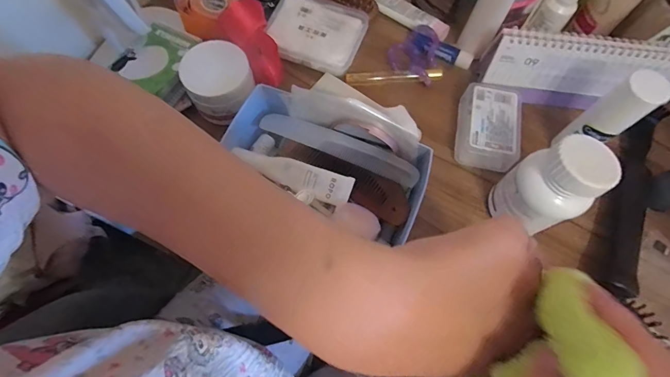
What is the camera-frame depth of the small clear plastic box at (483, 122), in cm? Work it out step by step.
Edge pixels: (487, 84), (487, 170)
Real size parallel to the image plane ≈ 9.6 cm
Size in pixels = 170 - 84 = 86 px
Focal length ≈ 370 px
Distance = focal length * real size / size in pixels = 370 * 9.6 / 86 = 41.3 cm
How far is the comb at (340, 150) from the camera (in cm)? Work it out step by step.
Edge pixels: (265, 115), (419, 179)
Real size parallel to the image plane ≈ 16.3 cm
Size in pixels = sqrt((419 - 265)^2 + (179 - 115)^2) = 167 px
Distance = focal length * real size / size in pixels = 370 * 16.3 / 167 = 36.1 cm
